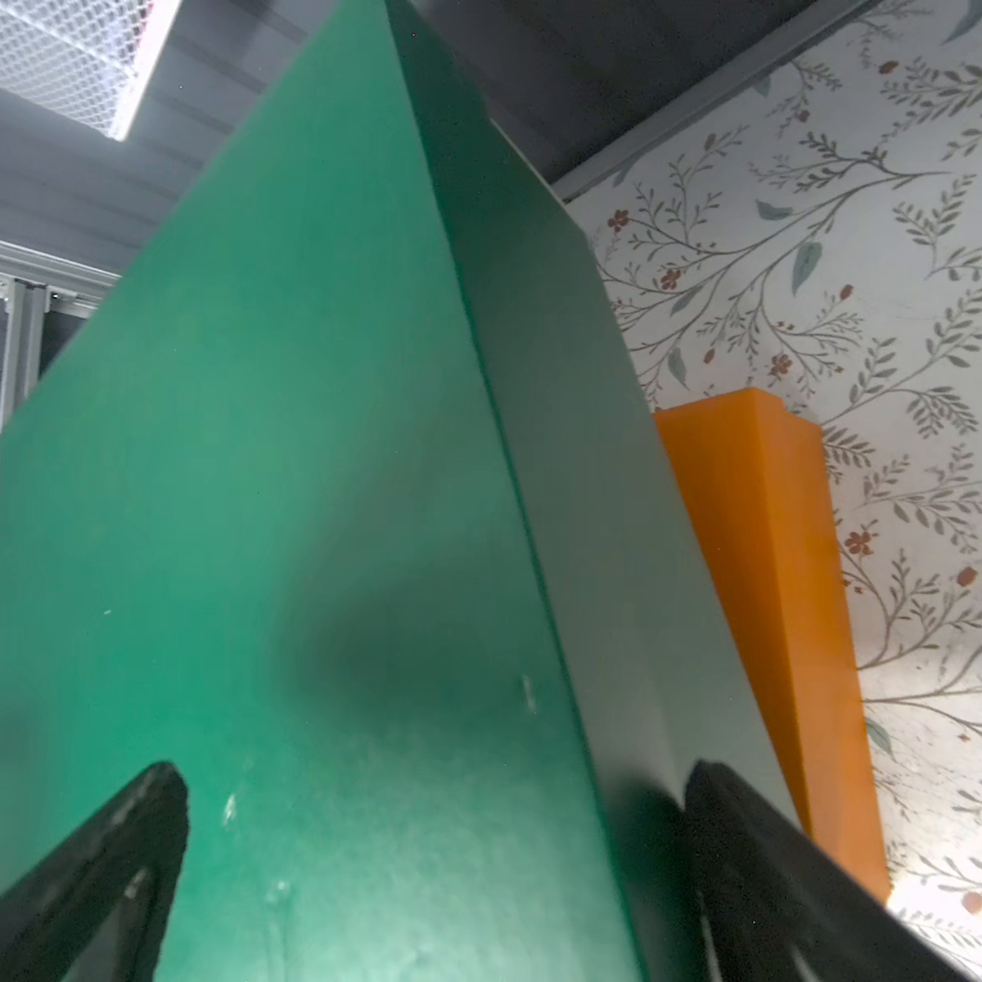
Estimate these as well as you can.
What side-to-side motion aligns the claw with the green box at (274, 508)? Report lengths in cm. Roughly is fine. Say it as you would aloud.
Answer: left four centimetres
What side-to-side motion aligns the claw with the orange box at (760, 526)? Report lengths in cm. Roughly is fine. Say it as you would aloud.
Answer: right fifteen centimetres
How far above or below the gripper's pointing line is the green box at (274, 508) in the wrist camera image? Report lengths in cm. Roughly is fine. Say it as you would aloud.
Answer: up three centimetres
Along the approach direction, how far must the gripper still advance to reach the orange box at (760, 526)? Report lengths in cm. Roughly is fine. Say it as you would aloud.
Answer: sixteen centimetres
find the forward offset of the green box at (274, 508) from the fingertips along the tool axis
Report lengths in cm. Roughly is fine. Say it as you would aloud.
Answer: four centimetres
